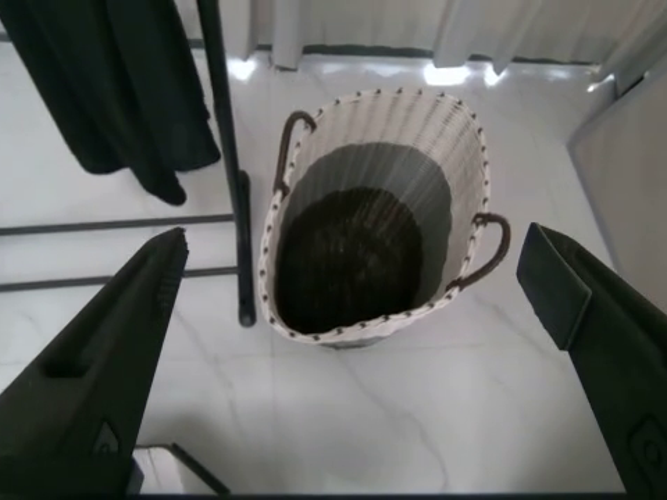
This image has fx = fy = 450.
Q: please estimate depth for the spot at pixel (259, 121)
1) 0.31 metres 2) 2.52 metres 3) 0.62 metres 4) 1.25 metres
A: 4)
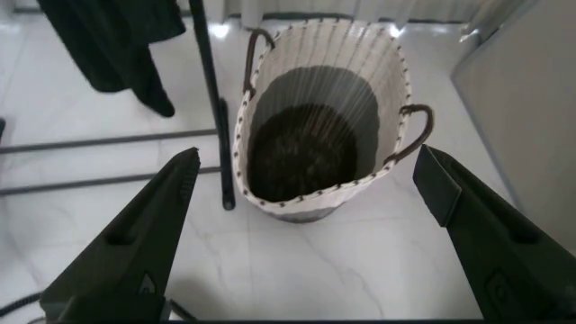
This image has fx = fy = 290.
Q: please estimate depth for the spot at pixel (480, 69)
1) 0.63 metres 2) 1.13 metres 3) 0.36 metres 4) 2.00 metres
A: 2)
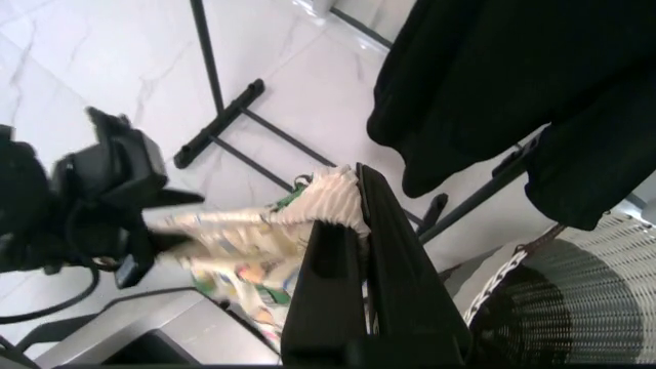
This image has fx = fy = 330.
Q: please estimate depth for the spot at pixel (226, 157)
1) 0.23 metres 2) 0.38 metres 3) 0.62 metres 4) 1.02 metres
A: 4)
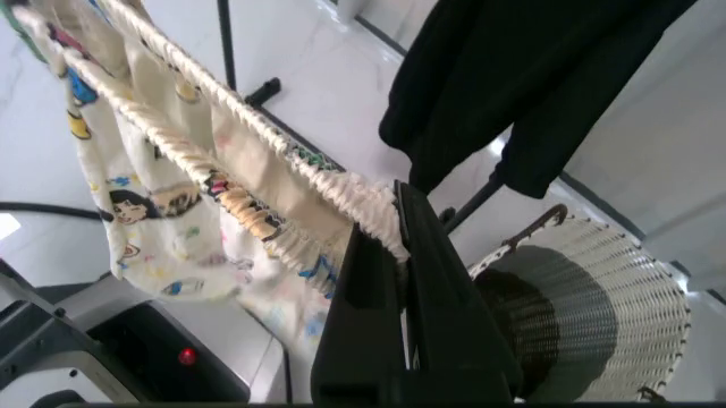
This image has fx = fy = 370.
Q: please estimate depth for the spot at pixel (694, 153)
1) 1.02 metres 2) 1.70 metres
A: 1)
